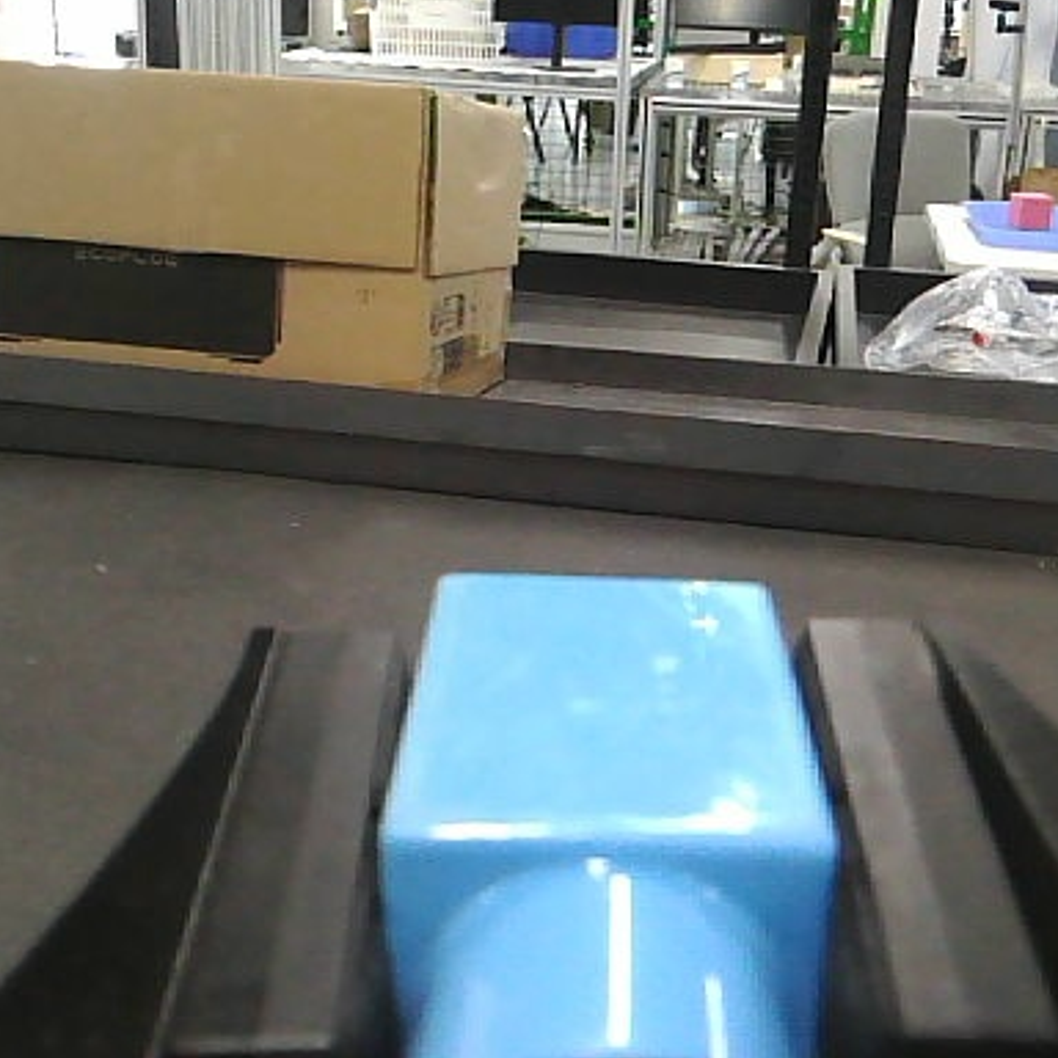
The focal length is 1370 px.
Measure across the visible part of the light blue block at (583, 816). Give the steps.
True size ≈ 2.9 cm
Edges: (381, 816), (836, 816)
Apparent size = 836 − 381 = 455 px
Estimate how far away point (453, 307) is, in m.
1.021
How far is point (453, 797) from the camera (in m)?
0.089
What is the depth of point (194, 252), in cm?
99.0
